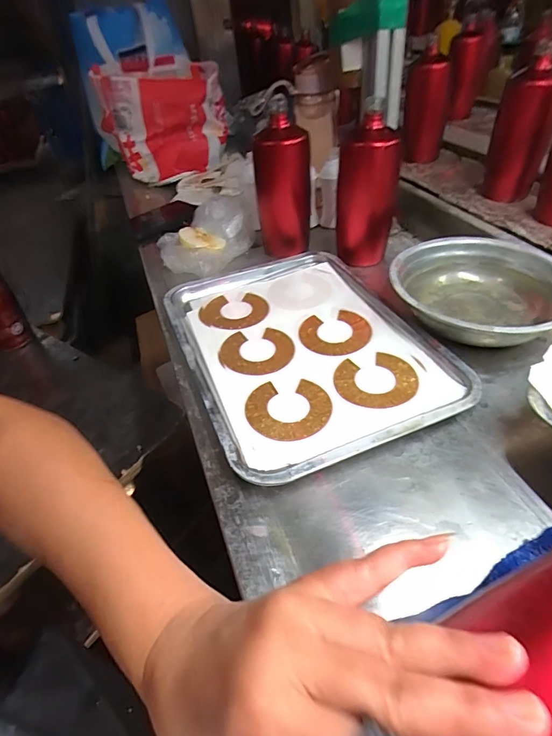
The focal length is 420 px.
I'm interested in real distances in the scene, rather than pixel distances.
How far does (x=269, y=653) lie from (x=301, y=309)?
429 millimetres

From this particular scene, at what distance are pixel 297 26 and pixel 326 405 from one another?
138.6 cm

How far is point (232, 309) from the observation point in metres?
0.545

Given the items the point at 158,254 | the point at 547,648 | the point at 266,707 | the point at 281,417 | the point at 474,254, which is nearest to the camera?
the point at 266,707

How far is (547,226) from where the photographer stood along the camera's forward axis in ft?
2.044

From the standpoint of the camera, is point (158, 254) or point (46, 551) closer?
point (46, 551)

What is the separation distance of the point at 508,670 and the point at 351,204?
1.816 ft

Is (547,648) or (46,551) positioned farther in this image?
(46,551)

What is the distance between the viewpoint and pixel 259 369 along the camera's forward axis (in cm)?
46.0

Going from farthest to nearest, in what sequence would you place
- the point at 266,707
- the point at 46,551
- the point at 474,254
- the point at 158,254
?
the point at 158,254
the point at 474,254
the point at 46,551
the point at 266,707

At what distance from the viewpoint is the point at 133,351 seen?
168.0cm

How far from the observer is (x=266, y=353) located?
1.564 ft

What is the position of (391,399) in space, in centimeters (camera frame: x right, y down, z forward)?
(11.3, 3.1, 40.8)

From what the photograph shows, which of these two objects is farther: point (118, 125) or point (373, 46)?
point (118, 125)

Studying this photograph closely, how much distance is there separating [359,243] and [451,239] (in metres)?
0.126

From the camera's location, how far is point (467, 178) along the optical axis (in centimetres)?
86.6

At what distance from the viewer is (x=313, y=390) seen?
0.428 m

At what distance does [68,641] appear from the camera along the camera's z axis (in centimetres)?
29.7

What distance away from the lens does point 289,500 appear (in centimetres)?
34.2

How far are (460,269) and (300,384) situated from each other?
0.281 m

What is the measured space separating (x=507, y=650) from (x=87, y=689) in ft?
0.857

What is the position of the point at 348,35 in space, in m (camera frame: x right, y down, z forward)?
(0.106, -0.483, 0.604)

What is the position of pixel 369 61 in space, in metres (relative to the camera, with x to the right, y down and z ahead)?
(0.130, -0.425, 0.576)
